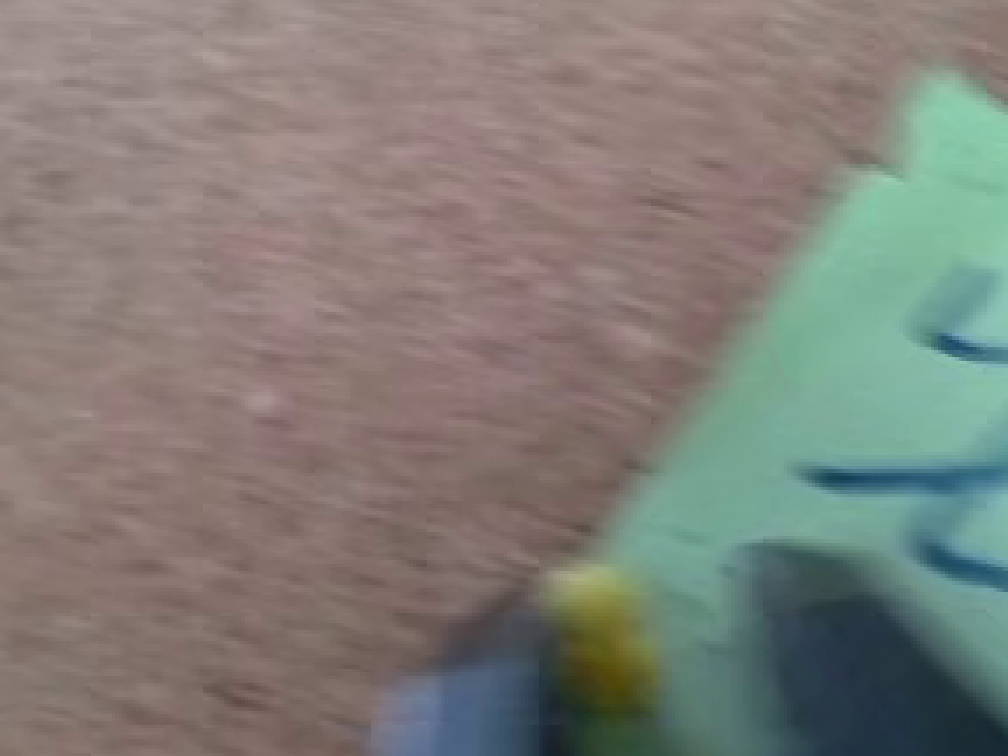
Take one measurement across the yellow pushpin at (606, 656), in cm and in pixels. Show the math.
True size ≈ 1.4 cm
Edges: (579, 560), (624, 718)
Size in the image = √((624 − 579)² + (718 − 560)²) = 164 px
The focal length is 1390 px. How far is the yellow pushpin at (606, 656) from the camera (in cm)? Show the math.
Distance = focal length × true size / size in the image = 1390 × 1.4 / 164 = 11.9 cm
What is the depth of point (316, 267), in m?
0.142
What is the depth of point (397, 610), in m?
0.120
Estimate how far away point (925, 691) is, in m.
0.083
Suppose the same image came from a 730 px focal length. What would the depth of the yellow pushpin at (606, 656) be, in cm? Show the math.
Distance = focal length × true size / size in the image = 730 × 1.4 / 164 = 6.2 cm
